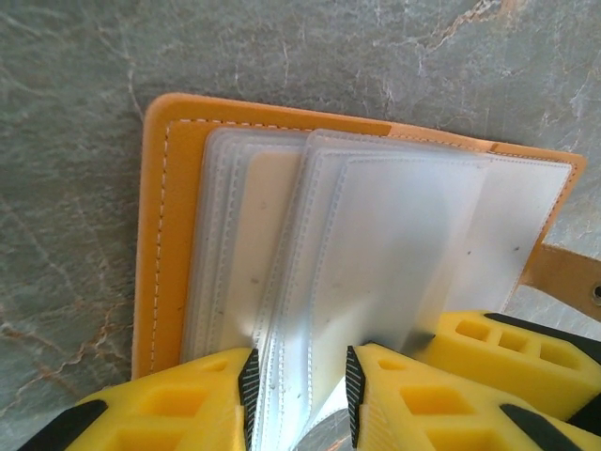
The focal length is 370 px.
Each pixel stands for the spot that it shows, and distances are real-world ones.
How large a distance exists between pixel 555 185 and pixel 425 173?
8.6 cm

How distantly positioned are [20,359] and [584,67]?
0.194 metres

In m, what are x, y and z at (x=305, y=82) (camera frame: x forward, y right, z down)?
(0.080, 0.002, -0.031)

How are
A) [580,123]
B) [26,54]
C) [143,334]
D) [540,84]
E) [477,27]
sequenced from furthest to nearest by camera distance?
[580,123], [540,84], [477,27], [143,334], [26,54]

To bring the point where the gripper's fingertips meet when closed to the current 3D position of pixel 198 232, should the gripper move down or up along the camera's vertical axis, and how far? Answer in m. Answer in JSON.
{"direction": "up", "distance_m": 0.034}

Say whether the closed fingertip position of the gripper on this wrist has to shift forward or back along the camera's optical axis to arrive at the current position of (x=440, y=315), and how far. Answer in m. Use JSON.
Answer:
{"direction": "forward", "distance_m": 0.036}

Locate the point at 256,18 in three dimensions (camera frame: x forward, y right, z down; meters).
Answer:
(0.070, -0.007, -0.040)

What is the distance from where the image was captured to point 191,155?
2.59 inches

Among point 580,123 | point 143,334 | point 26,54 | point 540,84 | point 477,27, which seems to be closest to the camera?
point 26,54

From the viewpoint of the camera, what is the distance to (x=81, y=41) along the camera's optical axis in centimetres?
5.8

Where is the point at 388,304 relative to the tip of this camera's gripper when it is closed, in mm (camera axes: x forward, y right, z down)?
(19, 27, -11)

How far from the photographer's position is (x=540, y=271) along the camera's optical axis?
15.9cm

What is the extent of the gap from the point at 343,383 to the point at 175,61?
104 millimetres

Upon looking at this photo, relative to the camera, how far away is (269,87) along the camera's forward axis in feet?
0.252

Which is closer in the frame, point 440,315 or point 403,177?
point 403,177

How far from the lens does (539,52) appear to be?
0.119 metres

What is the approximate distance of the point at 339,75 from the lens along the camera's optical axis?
84 mm

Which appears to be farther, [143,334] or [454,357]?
[454,357]

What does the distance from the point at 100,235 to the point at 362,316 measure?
7.2 centimetres

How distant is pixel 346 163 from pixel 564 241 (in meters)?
0.184

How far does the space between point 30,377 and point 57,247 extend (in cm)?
3.0

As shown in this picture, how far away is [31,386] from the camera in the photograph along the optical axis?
7.7 centimetres

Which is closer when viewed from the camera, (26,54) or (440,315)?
(26,54)

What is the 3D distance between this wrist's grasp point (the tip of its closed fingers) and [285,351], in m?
0.005

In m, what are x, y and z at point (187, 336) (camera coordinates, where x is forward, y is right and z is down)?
(0.081, -0.024, 0.024)

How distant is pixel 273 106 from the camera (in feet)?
0.237

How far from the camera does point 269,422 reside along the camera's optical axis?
0.104 m
